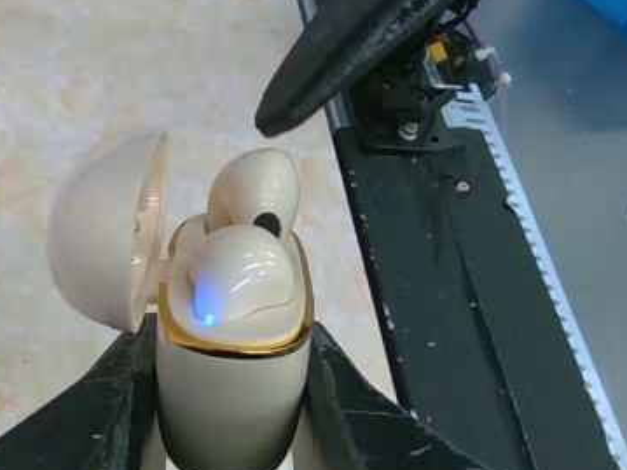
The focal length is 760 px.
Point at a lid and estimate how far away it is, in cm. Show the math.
Location: (109, 208)
Edges: (51, 215), (162, 233)
Span in pixels = sqrt((162 - 51)^2 + (233 - 215)^2) = 112 px
Physical span: about 1.6 cm
Distance from the camera = focal length * physical span / span in pixels = 760 * 1.6 / 112 = 10.9 cm
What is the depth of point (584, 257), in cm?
50.0
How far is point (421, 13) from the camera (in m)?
0.124
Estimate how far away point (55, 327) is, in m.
0.385
